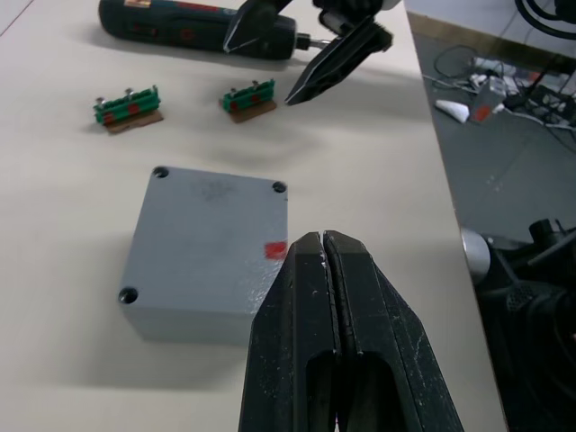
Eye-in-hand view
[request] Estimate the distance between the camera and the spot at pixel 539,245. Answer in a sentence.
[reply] The camera is separated from the spot at pixel 539,245 by 0.492m.
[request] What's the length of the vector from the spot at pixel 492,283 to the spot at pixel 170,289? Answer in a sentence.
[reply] A string stretched from the spot at pixel 492,283 to the spot at pixel 170,289 would measure 0.319m.
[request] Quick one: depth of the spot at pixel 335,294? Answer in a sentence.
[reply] Seen from the camera, the spot at pixel 335,294 lies at a depth of 0.069m.
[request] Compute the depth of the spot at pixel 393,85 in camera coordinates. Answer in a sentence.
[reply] Relative to the camera, the spot at pixel 393,85 sits at a depth of 0.370m.
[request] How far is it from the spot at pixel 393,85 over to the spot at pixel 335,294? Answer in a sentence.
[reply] distance from the spot at pixel 393,85 to the spot at pixel 335,294 is roughly 0.353m
